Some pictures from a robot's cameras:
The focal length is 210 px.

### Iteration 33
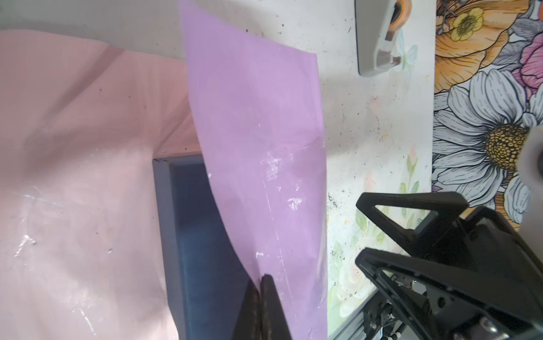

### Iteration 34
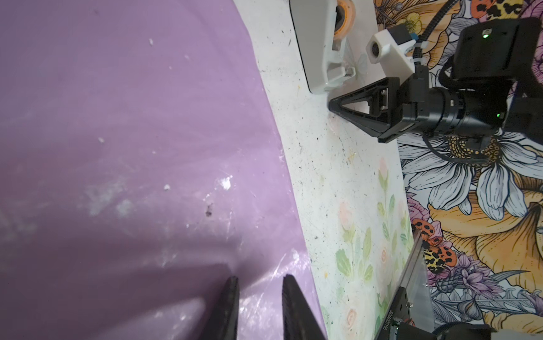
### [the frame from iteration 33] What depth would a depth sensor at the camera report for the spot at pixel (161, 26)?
16.8cm

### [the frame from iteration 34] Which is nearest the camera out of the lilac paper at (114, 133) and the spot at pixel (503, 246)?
The lilac paper at (114, 133)

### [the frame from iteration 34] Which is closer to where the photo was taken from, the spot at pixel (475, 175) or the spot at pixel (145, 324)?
The spot at pixel (145, 324)

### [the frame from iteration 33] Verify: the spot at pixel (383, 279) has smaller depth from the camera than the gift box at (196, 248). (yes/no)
No

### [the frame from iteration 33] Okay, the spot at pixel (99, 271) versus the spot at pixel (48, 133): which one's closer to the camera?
The spot at pixel (48, 133)

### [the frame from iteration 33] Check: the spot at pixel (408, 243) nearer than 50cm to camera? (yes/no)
Yes

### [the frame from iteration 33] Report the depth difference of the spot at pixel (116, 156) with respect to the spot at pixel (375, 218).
-4.7cm

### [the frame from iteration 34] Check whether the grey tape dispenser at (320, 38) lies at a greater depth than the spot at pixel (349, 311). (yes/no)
No

